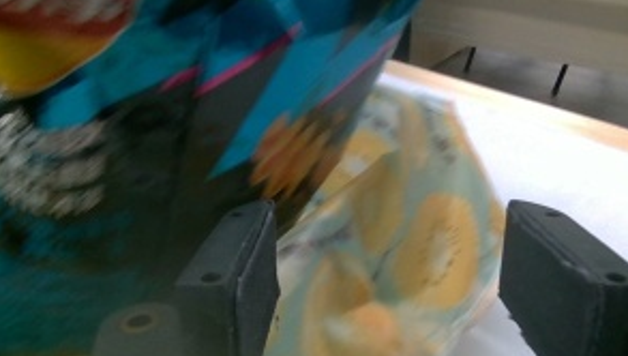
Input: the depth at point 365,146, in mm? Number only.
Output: 237
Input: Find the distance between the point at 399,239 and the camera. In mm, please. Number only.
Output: 223
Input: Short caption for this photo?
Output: Gripper near colourful, crinkled items
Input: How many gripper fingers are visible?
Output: Two
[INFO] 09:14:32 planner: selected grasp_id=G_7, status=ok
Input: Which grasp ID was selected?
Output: The selected grasp ID was G_7.
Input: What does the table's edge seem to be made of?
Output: Wood
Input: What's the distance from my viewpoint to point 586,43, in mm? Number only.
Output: 1357
